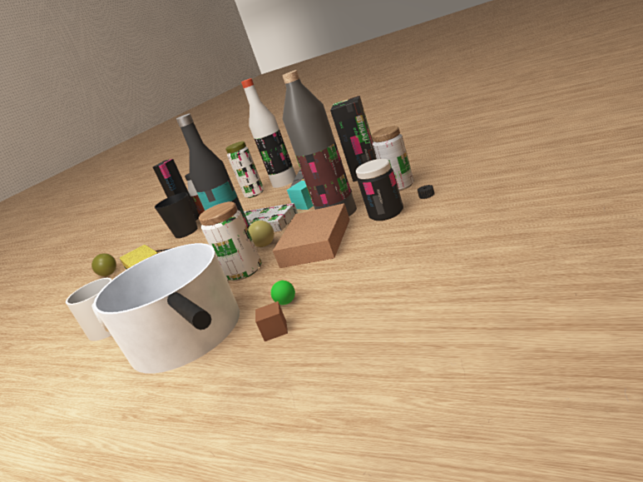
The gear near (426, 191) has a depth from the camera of 99.9 centimeters.
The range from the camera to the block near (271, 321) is 71.9 centimeters.
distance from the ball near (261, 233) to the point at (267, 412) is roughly 48.7 centimeters
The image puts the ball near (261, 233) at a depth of 102.4 centimeters.
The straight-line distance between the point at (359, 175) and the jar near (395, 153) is 14.3 centimeters.
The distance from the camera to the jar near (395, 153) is 105.0 centimeters.
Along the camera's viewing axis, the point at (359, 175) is 95.0 centimeters out.
